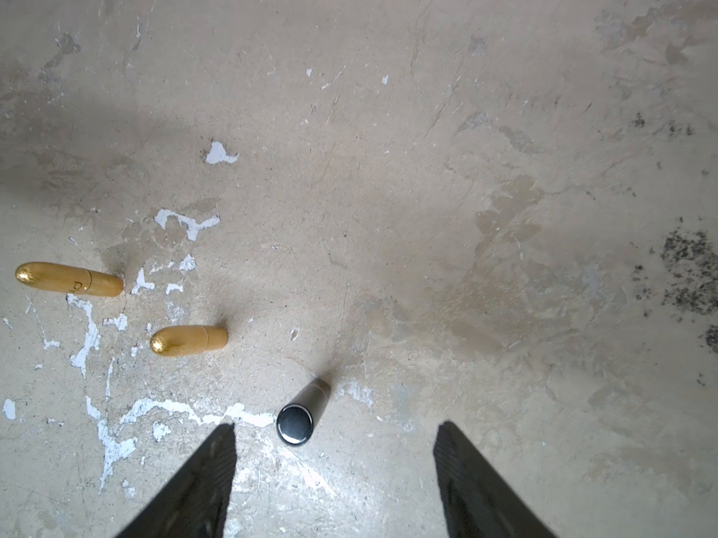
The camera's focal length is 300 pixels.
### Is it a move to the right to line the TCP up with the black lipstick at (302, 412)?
no

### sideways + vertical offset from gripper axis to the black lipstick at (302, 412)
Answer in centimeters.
1.7 centimetres to the left, 4.5 centimetres down

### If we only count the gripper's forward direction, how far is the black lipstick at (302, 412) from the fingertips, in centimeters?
4.7 centimetres

